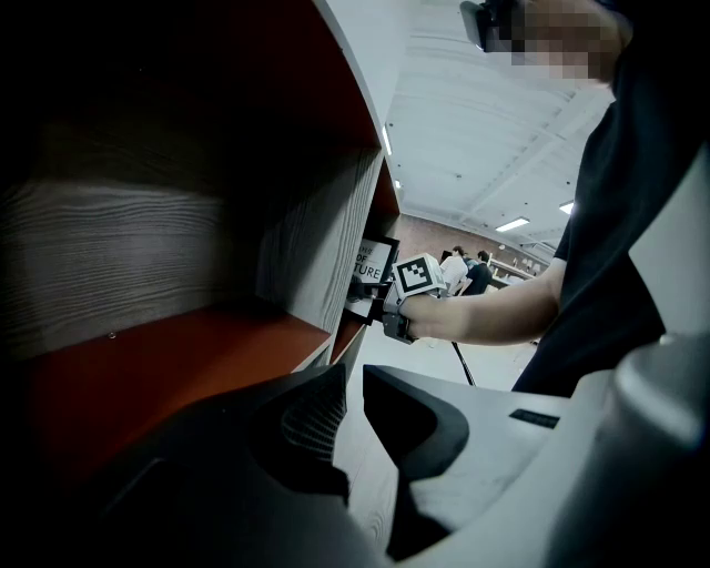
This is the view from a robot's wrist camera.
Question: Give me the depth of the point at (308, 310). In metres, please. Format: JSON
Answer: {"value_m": 0.186}

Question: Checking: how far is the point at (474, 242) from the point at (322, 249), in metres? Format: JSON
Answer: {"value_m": 5.406}

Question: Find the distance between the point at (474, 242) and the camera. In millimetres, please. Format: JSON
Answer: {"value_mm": 4165}

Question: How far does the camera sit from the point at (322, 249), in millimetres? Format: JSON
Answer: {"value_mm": 171}

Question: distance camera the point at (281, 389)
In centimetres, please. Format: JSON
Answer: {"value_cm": 6.7}

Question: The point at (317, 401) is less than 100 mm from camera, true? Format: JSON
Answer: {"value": true}

